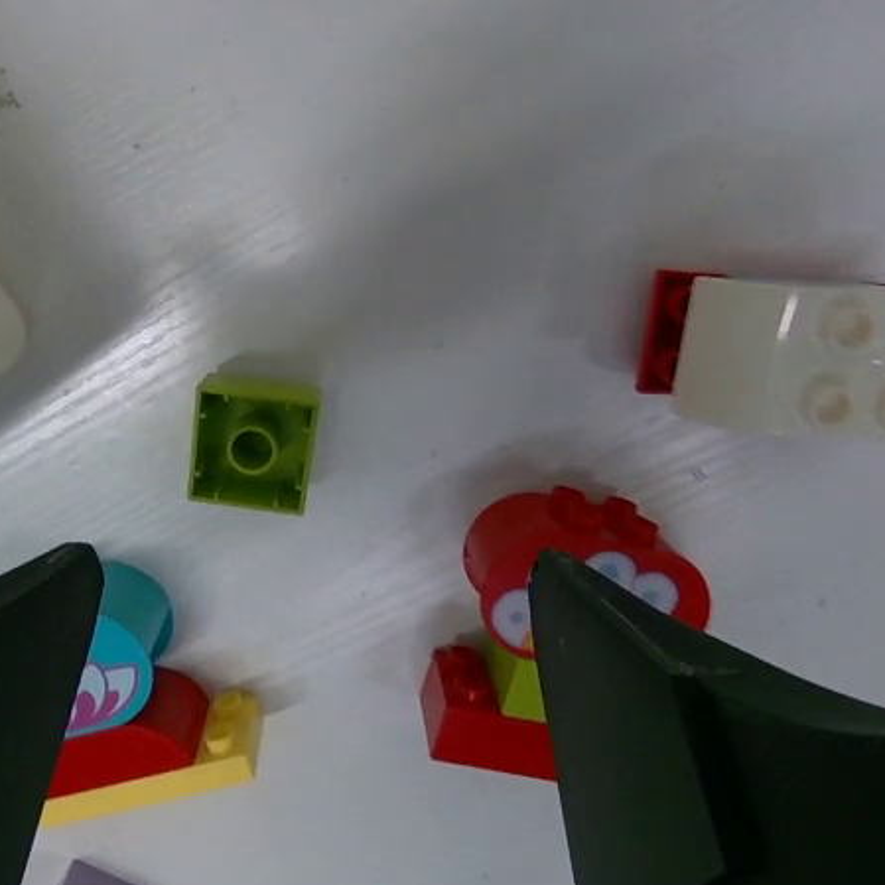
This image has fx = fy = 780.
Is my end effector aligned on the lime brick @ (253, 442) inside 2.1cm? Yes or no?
no

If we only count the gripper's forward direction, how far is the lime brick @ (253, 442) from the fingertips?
The lime brick @ (253, 442) is 2.3in ahead.

